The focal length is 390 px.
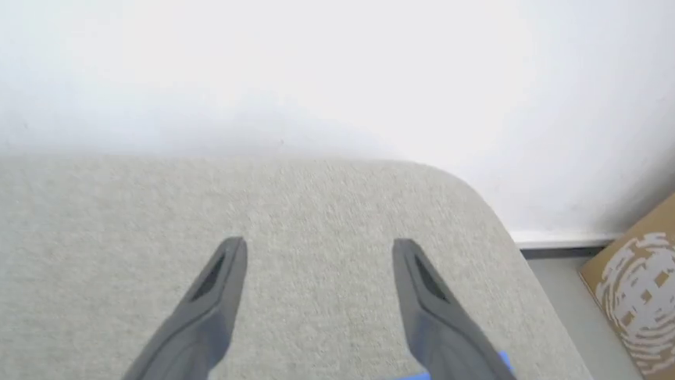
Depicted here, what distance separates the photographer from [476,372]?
70 millimetres

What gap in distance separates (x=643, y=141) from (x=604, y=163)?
0.196 feet

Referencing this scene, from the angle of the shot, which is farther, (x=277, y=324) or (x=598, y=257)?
(x=598, y=257)

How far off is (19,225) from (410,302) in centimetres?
25.8

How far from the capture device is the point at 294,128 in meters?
0.463

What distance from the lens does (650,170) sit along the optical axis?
655 millimetres

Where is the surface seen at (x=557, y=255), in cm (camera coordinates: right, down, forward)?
(44.5, 13.3, 79.4)

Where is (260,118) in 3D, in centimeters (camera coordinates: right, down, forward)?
(-8.9, -8.2, 44.3)

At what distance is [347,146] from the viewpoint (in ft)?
1.639

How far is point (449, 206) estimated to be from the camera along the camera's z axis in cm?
33.9

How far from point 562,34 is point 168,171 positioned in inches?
17.02

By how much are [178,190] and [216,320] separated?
22.4 cm

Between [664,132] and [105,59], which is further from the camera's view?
[664,132]

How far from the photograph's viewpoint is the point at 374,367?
21.5 centimetres

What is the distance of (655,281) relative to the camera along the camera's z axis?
639 millimetres

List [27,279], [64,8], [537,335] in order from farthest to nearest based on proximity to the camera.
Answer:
[64,8] > [537,335] > [27,279]

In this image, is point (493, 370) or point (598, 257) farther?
point (598, 257)

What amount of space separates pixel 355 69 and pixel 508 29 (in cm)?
16.7

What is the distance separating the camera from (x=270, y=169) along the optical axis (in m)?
0.327

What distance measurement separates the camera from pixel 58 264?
0.215m

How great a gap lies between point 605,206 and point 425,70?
503 millimetres

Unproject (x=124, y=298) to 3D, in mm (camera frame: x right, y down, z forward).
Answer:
(-120, 61, 209)

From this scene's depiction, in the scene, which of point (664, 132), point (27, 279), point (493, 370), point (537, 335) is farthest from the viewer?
point (664, 132)
